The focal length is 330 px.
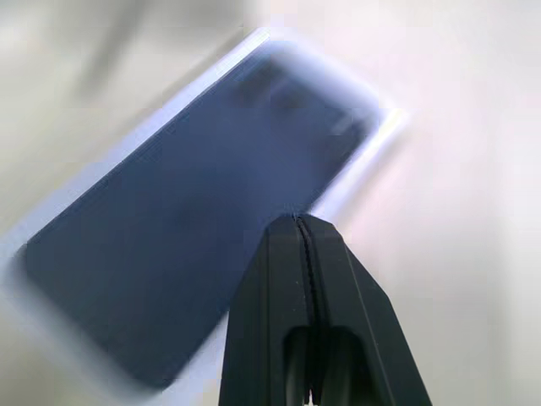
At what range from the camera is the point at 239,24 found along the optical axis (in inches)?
7.76

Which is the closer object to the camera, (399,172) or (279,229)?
(279,229)

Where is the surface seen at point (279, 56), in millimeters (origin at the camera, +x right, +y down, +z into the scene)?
(7, -81, 184)

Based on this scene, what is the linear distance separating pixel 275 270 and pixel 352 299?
0.016 m

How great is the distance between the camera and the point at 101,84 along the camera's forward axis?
0.179m

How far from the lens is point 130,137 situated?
160 mm

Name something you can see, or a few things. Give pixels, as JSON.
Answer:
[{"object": "lid", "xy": [193, 220]}]

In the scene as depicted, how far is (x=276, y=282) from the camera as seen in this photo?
6.4 cm

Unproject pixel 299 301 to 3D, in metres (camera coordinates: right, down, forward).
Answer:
(0.006, 0.018, 0.061)

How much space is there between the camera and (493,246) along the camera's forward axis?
168mm

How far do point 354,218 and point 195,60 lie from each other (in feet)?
0.402

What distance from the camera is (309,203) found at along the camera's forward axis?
15.0 centimetres

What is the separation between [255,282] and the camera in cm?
6.6

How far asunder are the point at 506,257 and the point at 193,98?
0.178 metres

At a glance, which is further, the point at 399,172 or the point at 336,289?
the point at 399,172

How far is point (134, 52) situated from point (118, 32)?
0.063ft

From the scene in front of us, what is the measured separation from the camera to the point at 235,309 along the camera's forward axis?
64 millimetres
